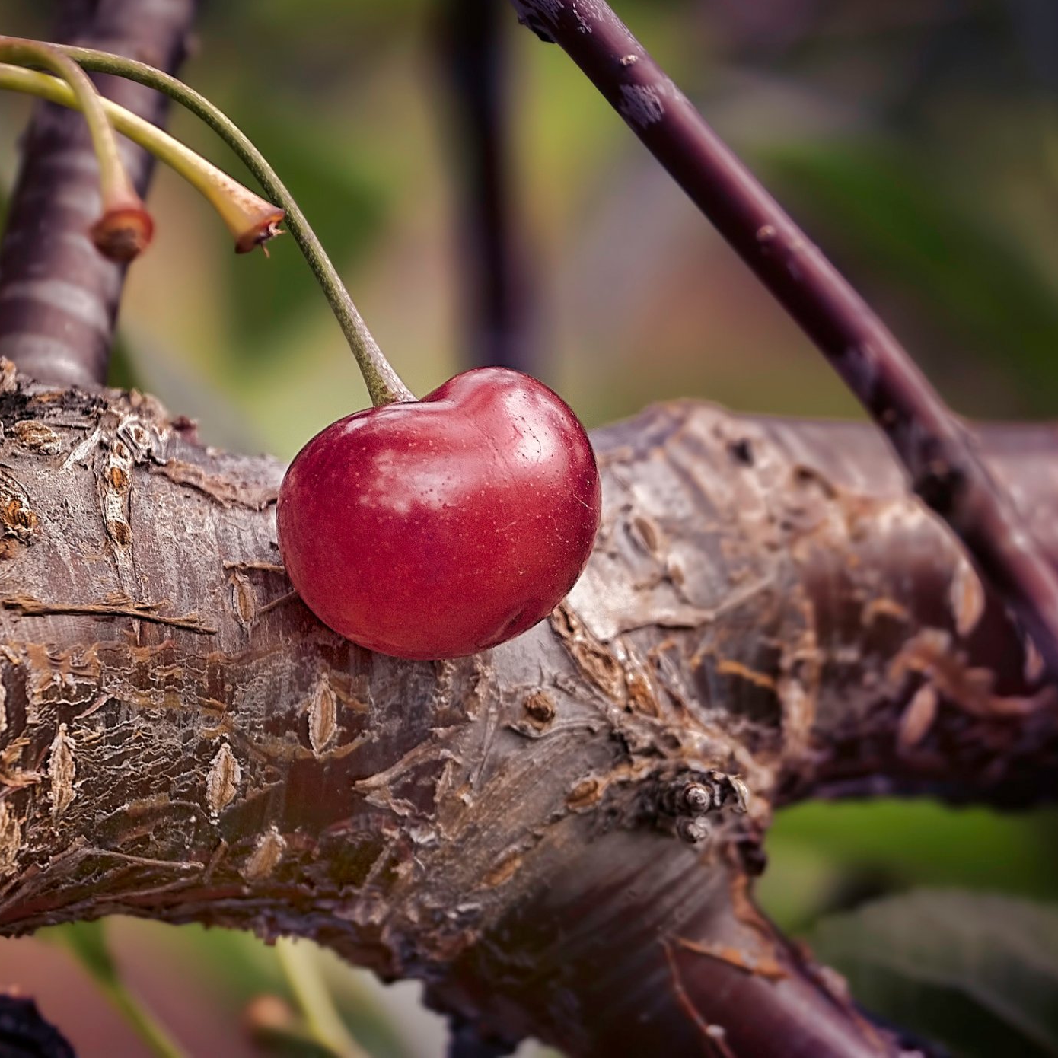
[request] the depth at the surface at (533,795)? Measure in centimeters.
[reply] I'd say 13.9 centimeters.
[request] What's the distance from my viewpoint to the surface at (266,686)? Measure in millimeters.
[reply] 128 millimeters or so.
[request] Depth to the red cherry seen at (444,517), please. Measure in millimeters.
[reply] I'd say 114 millimeters.
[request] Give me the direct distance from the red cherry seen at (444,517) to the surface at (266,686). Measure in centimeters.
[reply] About 2.3 centimeters apart.
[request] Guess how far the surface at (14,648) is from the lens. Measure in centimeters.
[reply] I'd estimate 12.0 centimeters.
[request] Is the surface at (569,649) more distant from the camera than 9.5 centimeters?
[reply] Yes
